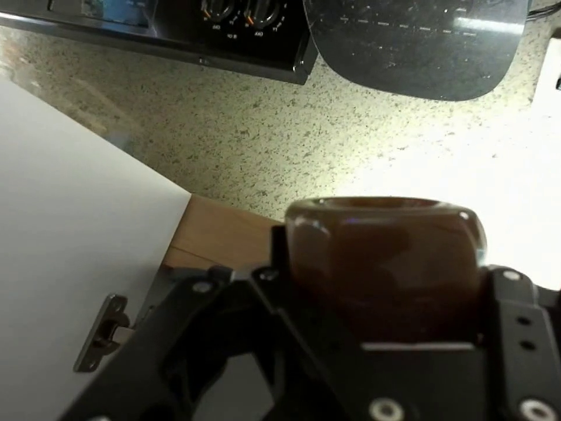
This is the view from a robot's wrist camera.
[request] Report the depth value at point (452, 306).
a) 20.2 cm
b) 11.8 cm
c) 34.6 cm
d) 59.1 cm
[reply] b) 11.8 cm
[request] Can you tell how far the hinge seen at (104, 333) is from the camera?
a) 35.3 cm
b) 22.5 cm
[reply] a) 35.3 cm
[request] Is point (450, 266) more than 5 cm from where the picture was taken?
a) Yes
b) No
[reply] a) Yes
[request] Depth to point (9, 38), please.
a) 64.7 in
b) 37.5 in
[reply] b) 37.5 in
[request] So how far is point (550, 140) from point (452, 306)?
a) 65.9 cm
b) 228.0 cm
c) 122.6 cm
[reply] a) 65.9 cm
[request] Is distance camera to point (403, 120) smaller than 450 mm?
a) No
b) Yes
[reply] a) No
